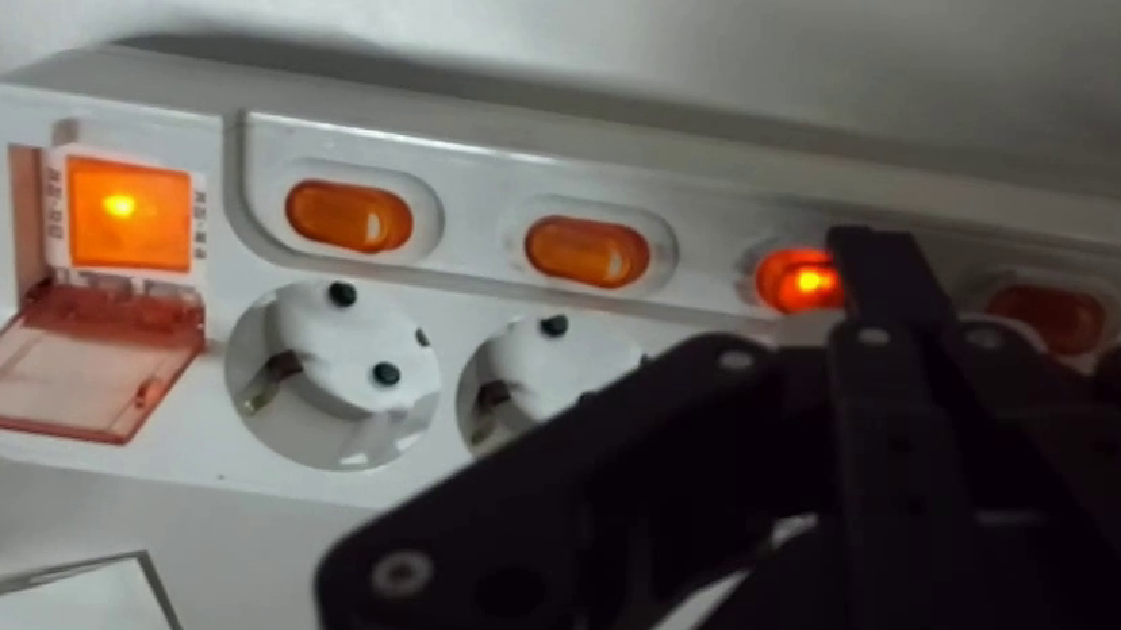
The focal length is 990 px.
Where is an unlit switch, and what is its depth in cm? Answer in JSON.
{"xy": [1054, 318], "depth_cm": 18.3}
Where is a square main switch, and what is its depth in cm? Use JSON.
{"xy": [130, 214], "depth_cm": 17.6}
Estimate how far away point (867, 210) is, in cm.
17.7
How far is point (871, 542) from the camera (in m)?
0.083
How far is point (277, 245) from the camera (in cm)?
17.8
